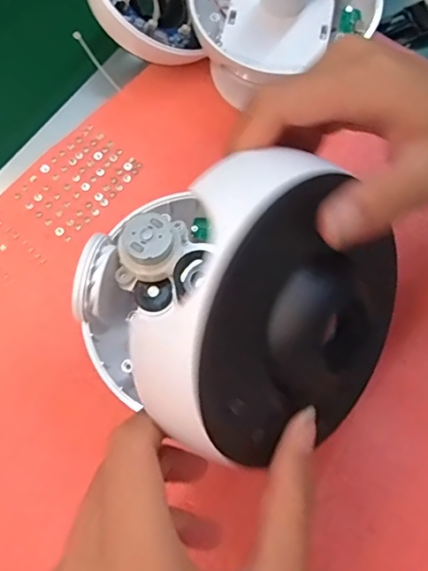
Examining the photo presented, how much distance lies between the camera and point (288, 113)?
16.8 centimetres

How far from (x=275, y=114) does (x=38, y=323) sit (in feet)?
0.76

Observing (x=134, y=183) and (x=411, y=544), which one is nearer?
(x=411, y=544)

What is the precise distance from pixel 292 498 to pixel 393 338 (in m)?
0.18

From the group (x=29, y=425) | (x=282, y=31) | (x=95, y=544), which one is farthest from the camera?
(x=29, y=425)

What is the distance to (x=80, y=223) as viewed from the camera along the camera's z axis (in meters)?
0.34

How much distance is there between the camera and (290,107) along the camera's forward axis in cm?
16.7

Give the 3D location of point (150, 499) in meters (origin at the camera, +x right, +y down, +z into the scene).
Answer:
(-0.019, 0.062, 0.160)

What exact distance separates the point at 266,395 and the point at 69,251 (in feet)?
0.69

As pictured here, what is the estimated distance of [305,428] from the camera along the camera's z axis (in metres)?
0.18

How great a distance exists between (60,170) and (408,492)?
0.975ft

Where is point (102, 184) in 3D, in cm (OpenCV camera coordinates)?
(-8.1, -7.4, 35.0)

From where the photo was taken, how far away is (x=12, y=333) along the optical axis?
33.4cm

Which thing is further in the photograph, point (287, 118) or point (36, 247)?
point (36, 247)

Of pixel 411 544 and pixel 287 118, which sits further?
pixel 411 544

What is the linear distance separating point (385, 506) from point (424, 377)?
7.5cm

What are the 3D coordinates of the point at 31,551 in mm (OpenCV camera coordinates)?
(-105, 148, 307)

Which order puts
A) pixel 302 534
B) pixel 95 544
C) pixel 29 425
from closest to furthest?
1. pixel 95 544
2. pixel 302 534
3. pixel 29 425

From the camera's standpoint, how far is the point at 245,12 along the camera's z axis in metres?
0.30

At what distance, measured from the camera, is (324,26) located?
298 millimetres

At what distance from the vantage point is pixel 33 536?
0.31 metres

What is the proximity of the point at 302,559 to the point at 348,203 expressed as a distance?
11.0 cm

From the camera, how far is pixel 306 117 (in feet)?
0.55
